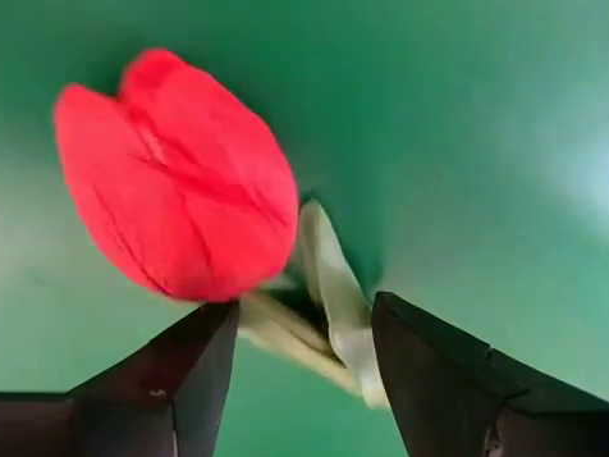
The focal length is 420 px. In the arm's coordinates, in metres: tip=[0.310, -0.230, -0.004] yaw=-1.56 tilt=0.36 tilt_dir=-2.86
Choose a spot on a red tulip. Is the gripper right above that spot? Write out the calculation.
Red tulip: pixel (181, 192)
Where the gripper would land: (291, 306)
Offset right in the picture ≈ -0.024 m
Offset up in the picture ≈ 0.042 m
Picture right, in the arm's axes = (cos(yaw), sin(yaw)) = (cos(-1.56), sin(-1.56)) = (0.011, -1.000)
Picture up, in the arm's axes = (-sin(yaw), cos(yaw)) = (1.000, 0.011)
Move = offset right * picture right + offset up * picture up = -0.024 * (0.011, -1.000) + 0.042 * (1.000, 0.011) = (0.042, 0.024) m
Goal = tip + move = (0.310, -0.230) + (0.042, 0.024) = (0.352, -0.206) m
Distance to move = sqrt(0.042^2 + 0.024^2) = 0.048 m
Lined up (within 0.02 m)? 0.048 >= 0.02, so no
